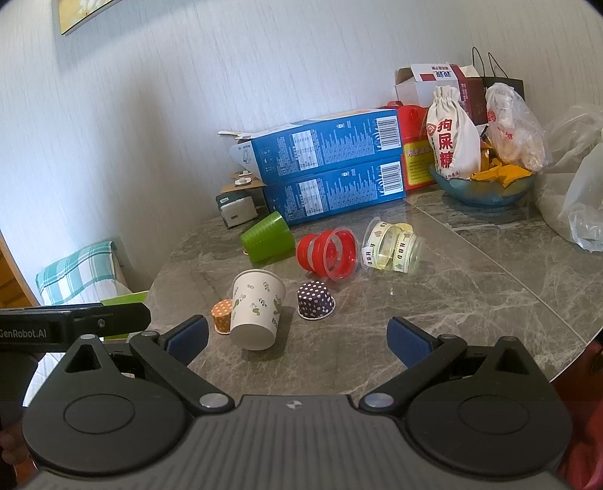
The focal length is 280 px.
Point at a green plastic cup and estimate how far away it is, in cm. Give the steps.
Pixel: (268, 239)
Edges: (246, 251), (289, 229)
Size in the image = √((289 − 246)² + (251 − 229)²) = 48 px
Real size ≈ 8.6 cm
Depth = focal length × real size / size in the image = 280 × 8.6 / 48 = 50.2 cm
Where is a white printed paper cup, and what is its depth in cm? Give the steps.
Pixel: (258, 291)
Edges: (255, 350), (260, 269)
Size in the image = √((260 − 255)² + (350 − 269)²) = 81 px
Real size ≈ 10.0 cm
Depth = focal length × real size / size in the image = 280 × 10.0 / 81 = 34.6 cm
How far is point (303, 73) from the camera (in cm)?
70.1
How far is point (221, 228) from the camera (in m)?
0.735
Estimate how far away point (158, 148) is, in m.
0.732
